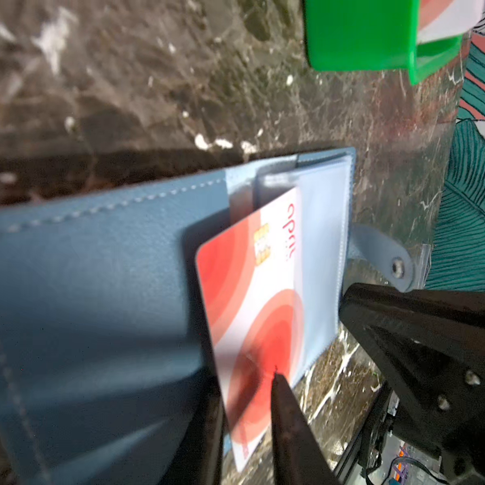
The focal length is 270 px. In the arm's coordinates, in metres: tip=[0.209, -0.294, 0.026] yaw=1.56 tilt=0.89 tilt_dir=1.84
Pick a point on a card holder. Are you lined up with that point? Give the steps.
Card holder: pixel (65, 285)
Where the gripper would land if lowered straight down: (245, 389)
Gap right in the picture: about -0.046 m
Gap up in the picture: about 0.051 m
Picture right, in the arm's axes = (cos(yaw), sin(yaw)) = (cos(1.56), sin(1.56)) = (0.011, 1.000)
Picture up, in the arm's axes = (-sin(yaw), cos(yaw)) = (-1.000, 0.011)
Move = gap right * picture right + gap up * picture up = -0.046 * (0.011, 1.000) + 0.051 * (-1.000, 0.011) = (-0.052, -0.045) m
New position = tip + move = (0.209, -0.294) + (-0.052, -0.045) = (0.157, -0.339) m
Distance to move = sqrt((-0.052)^2 + (-0.045)^2) = 0.069 m
Lined up (within 0.02 m)? 0.069 >= 0.02, so no
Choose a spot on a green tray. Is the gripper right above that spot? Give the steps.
Green tray: pixel (361, 34)
Where the gripper would land if lowered straight down: (245, 389)
Gap right in the picture: about 0.041 m
Gap up in the picture: about 0.109 m
Picture right, in the arm's axes = (cos(yaw), sin(yaw)) = (cos(1.56), sin(1.56)) = (0.011, 1.000)
Picture up, in the arm's axes = (-sin(yaw), cos(yaw)) = (-1.000, 0.011)
Move = gap right * picture right + gap up * picture up = 0.041 * (0.011, 1.000) + 0.109 * (-1.000, 0.011) = (-0.109, 0.042) m
New position = tip + move = (0.209, -0.294) + (-0.109, 0.042) = (0.100, -0.252) m
Distance to move = sqrt((-0.109)^2 + 0.042^2) = 0.117 m
Lined up (within 0.02 m)? 0.117 >= 0.02, so no
